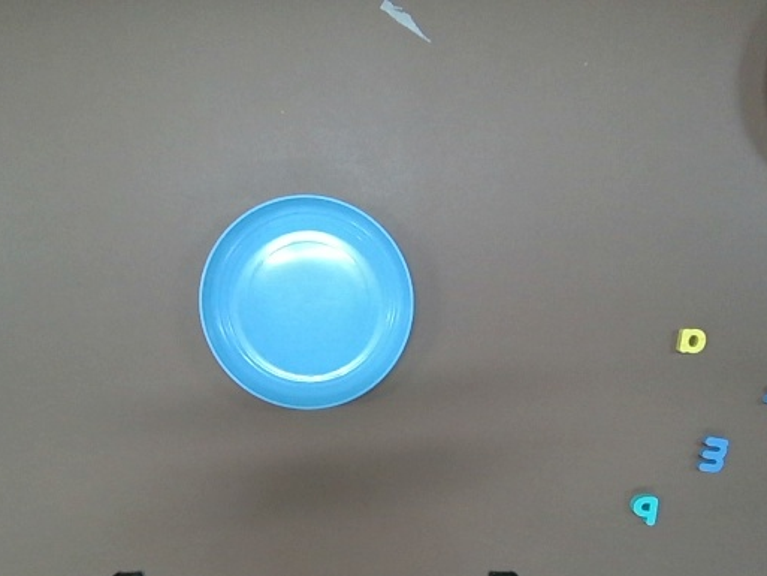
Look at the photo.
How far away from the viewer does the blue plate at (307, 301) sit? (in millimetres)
~553 mm
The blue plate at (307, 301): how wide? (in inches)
~7.9 in
